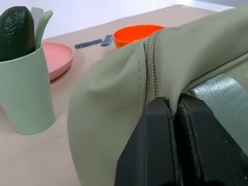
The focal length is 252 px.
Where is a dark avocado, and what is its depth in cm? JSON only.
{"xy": [6, 34], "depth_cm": 26.4}
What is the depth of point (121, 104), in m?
0.119
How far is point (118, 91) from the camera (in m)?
0.116
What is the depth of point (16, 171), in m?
0.268
